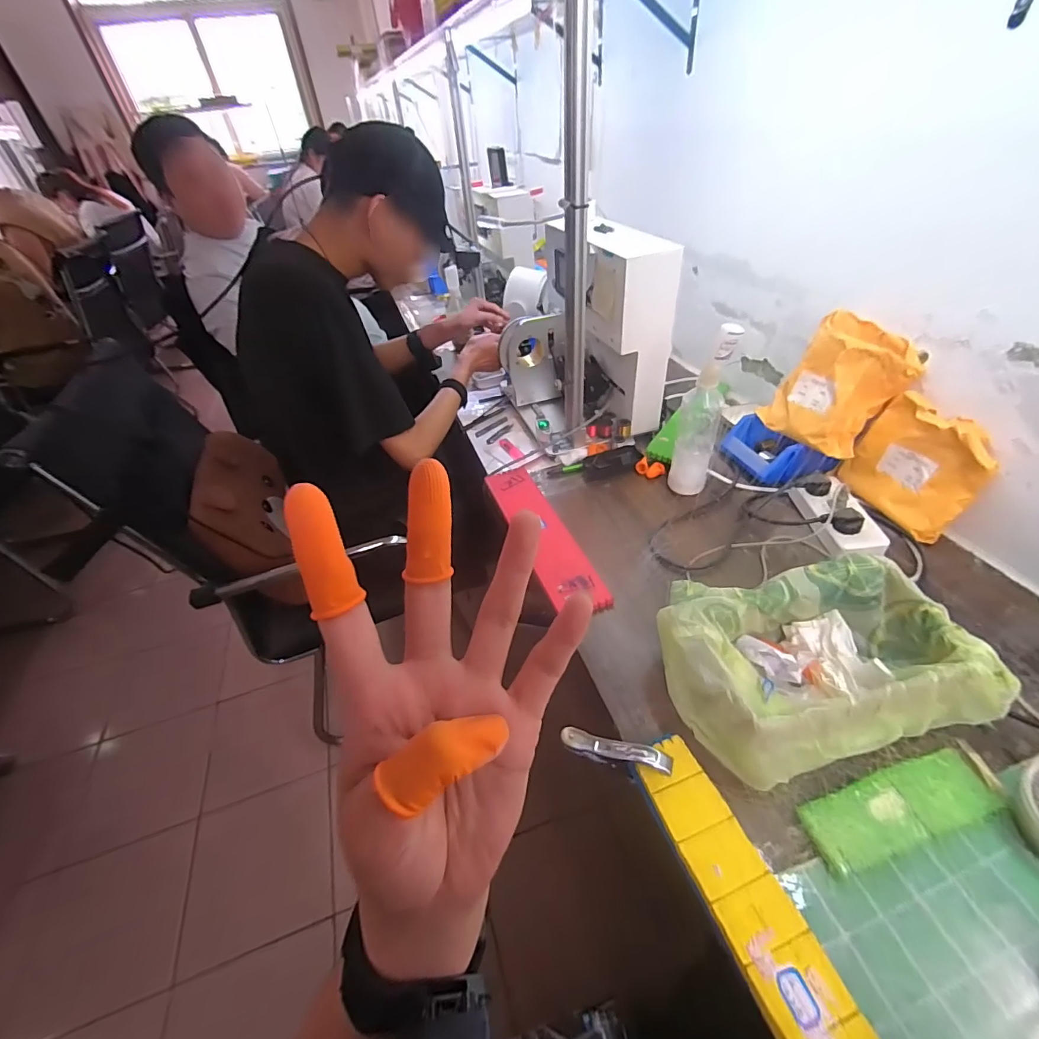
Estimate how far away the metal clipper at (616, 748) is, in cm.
48.8
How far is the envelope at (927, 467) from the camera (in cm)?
67.5
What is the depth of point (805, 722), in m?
0.452
